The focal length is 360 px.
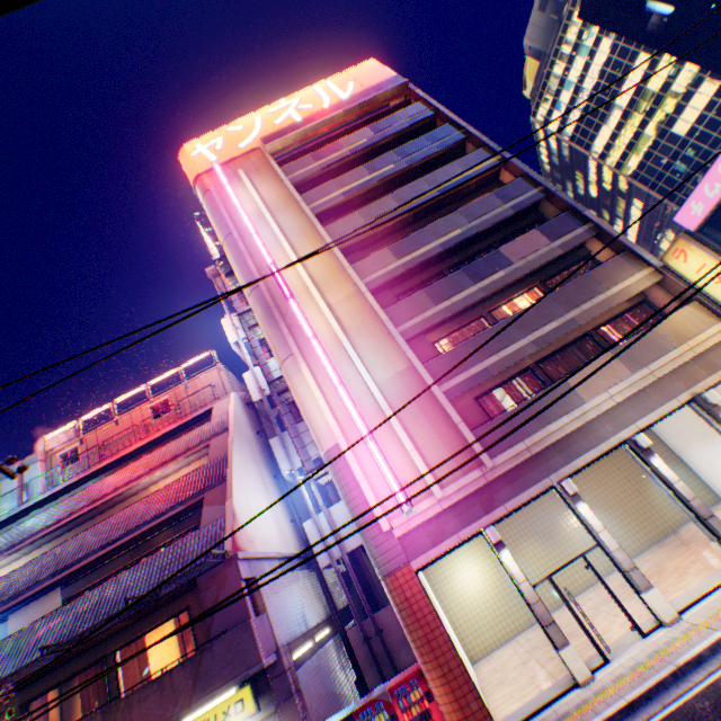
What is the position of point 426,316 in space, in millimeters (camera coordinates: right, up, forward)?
(2774, 1873, 15172)

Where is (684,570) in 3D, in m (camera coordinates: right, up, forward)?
(10.93, -7.09, 12.16)

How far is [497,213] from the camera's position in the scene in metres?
17.2

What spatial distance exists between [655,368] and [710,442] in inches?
276

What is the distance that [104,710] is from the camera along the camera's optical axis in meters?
10.0

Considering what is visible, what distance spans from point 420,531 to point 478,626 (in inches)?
336

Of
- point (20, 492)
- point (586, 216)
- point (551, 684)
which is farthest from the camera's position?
point (20, 492)

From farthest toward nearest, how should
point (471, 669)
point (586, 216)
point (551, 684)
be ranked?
point (586, 216) > point (471, 669) > point (551, 684)

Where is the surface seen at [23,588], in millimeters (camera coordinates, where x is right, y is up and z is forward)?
(-13198, -8924, 14102)

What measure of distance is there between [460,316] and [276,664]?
14293 millimetres

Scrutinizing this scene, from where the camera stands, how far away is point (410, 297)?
15727mm

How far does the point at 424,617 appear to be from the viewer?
415 inches

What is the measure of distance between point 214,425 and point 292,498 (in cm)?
577

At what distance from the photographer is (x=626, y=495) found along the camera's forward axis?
17.6 m

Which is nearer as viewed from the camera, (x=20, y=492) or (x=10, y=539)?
(x=10, y=539)

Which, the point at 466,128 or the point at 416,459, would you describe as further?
the point at 466,128

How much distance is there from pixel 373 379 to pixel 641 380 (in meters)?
9.49

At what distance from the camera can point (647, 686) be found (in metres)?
7.99

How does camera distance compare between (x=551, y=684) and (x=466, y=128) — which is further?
(x=466, y=128)

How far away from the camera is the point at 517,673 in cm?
1223

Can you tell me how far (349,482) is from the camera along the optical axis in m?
12.7

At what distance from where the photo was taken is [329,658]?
46.5 feet

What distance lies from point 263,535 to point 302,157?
22200 mm
